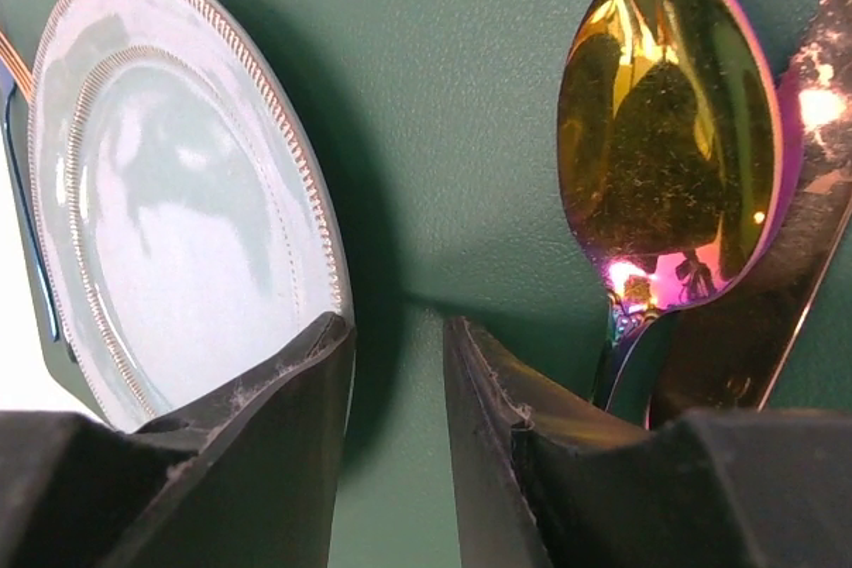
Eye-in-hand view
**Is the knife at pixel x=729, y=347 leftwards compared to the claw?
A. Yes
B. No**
B

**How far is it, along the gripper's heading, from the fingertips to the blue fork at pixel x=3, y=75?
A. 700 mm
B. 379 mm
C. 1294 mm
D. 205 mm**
D

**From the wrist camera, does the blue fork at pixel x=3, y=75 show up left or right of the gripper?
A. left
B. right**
A

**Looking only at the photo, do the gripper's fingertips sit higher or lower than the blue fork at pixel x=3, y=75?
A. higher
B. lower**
B

